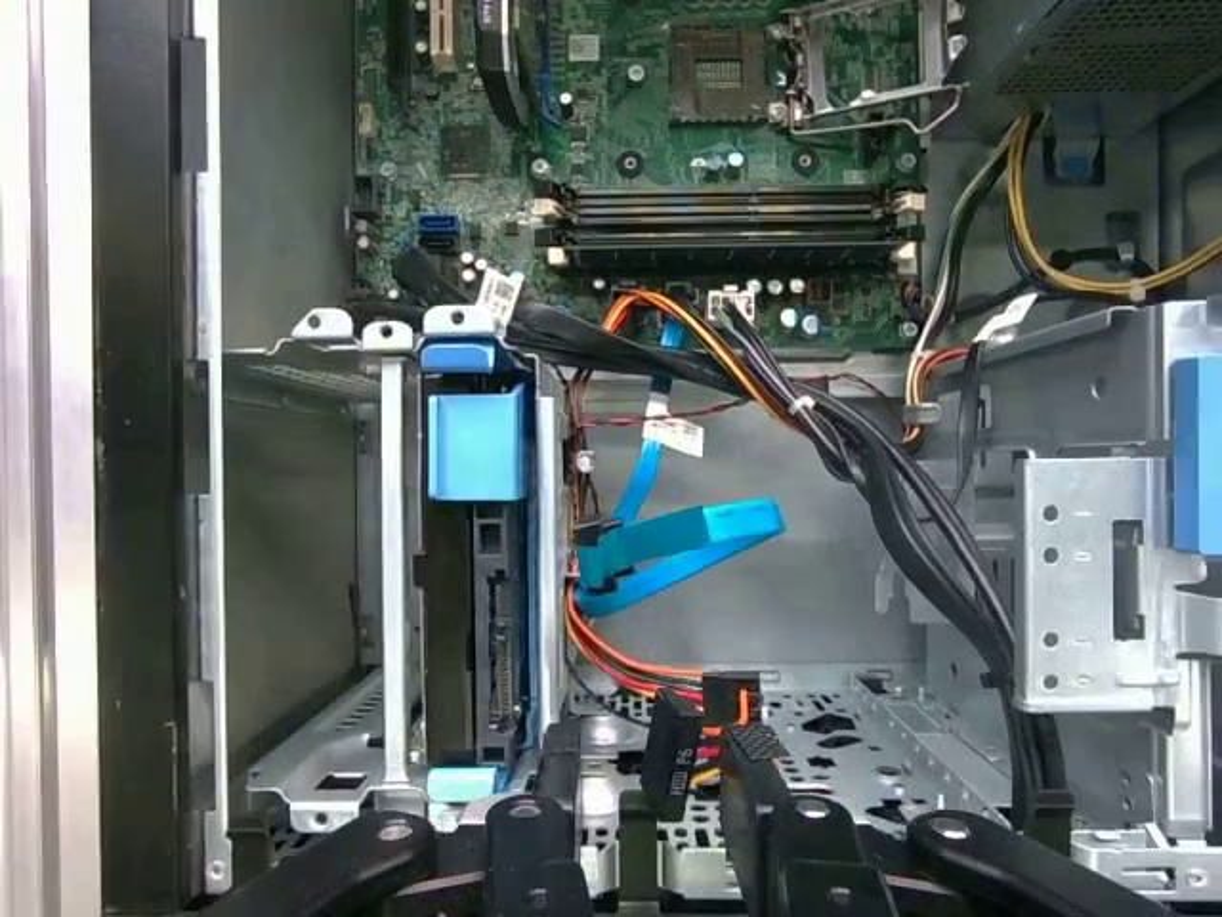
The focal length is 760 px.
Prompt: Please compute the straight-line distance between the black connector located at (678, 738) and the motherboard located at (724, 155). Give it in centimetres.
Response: 25.2 cm

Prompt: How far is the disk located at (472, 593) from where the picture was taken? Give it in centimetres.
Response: 19.2 cm

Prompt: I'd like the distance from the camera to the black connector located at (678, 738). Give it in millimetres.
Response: 165 mm

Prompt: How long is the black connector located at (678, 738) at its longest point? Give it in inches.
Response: 1.1 in

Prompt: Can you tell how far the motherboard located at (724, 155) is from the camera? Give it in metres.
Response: 0.324 m

